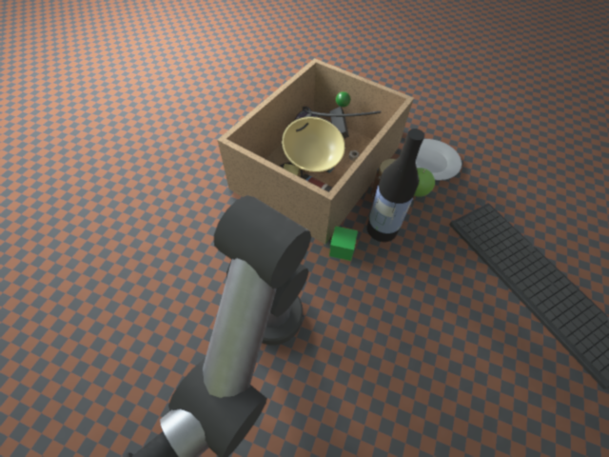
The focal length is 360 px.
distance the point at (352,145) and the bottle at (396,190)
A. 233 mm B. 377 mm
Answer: B
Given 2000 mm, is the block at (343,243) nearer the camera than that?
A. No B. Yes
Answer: B
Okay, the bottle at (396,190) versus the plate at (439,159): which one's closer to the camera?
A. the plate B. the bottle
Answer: B
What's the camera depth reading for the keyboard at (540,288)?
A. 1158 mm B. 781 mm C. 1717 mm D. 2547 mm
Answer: B
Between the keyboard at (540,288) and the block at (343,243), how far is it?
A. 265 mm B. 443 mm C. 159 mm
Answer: B
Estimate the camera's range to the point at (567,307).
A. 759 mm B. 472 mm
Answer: A
